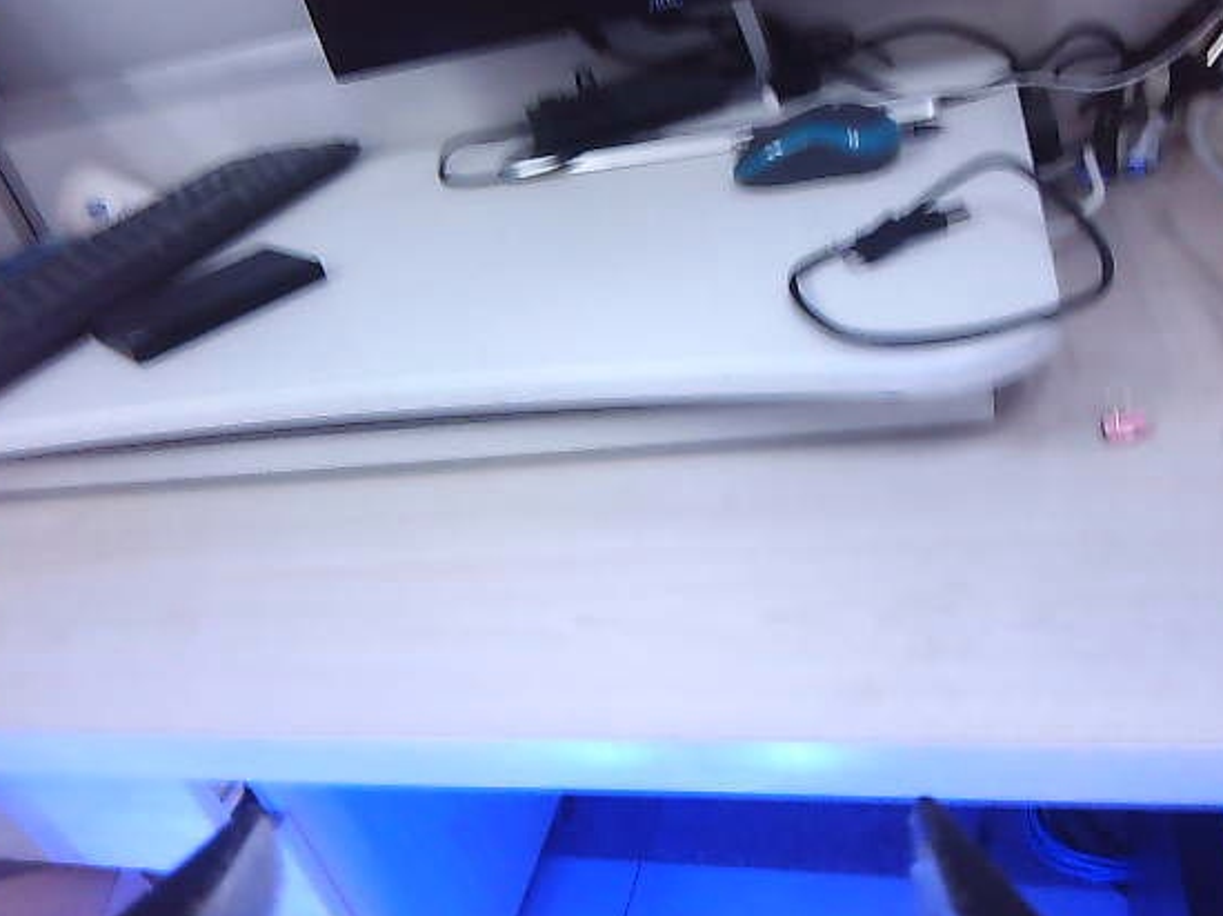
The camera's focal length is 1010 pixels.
| the mouse at (x=814, y=145) width, estimated (inches) | 1.5 |
| the mouse at (x=814, y=145) camera range (inches) | 21.8 |
| the mouse at (x=814, y=145) longest dimension (inches) | 3.6 |
| the riser at (x=639, y=312) distance from viewpoint (inches) | 18.6 |
